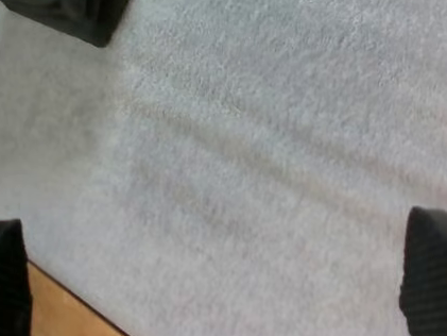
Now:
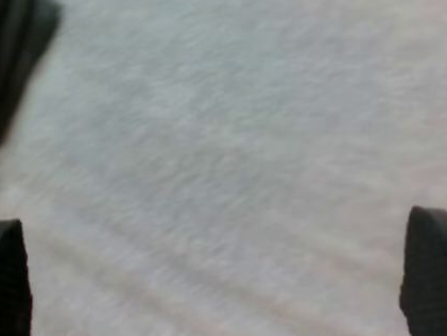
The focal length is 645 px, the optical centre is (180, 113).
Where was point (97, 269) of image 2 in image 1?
[218, 142]
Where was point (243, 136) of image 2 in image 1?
[370, 13]
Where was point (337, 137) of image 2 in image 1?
out of view
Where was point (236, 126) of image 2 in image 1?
[362, 2]
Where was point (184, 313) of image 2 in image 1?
[307, 180]
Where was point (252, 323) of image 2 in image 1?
[377, 190]
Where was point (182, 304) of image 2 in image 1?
[305, 173]
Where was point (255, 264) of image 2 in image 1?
[381, 135]
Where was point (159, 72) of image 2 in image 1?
out of view
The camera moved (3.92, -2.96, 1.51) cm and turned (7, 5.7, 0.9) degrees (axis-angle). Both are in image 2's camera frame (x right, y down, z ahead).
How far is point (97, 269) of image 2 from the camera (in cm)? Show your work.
Same point in image 1: (218, 142)
Lens distortion: small
Without the rotation = (218, 142) rotated by (-7, -5.7, -0.9) degrees = (155, 222)
Disparity in x = 155 - 97 = 58 px
Pixels from centre = 155 - 180 = -25 px
Depth = (focal length × move right - pixels from centre × move ahead) / disparity = (645 × 3.92 - (-25) × 1.51) / 58 = (2528.4 - (-37.75)) / 58 = 2566.15 / 58 = 44.2 cm
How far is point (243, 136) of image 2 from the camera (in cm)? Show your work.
Same point in image 1: (370, 13)
Lens distortion: small
Without the rotation = (370, 13) rotated by (-7, -5.7, -0.9) degrees = (299, 92)
Disparity in x = 299 - 243 = 56 px
Pixels from centre = 299 - 180 = 119 px
Depth = (focal length × move right - pixels from centre × move ahead) / disparity = (645 × 3.92 - 119 × 1.51) / 56 = (2528.4 - 179.69) / 56 = 2348.71 / 56 = 41.9 cm
